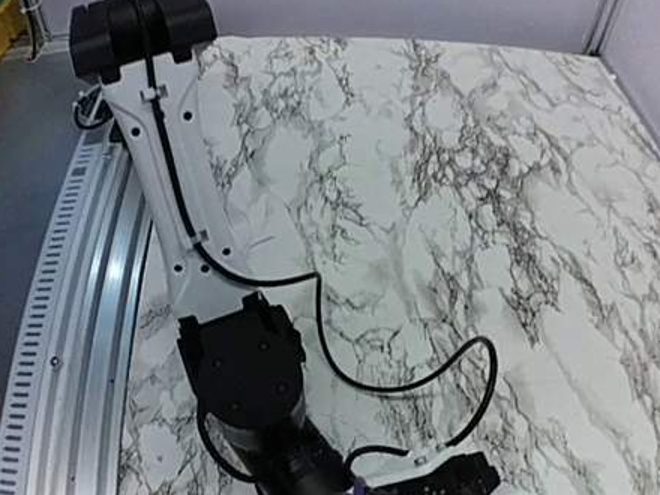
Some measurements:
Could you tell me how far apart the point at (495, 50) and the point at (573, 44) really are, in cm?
22.0

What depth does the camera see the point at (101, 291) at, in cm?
49.0

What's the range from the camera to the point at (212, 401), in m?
0.257

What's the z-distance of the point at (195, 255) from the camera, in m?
0.329

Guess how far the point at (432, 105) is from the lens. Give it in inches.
27.1

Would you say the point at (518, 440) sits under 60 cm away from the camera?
Yes

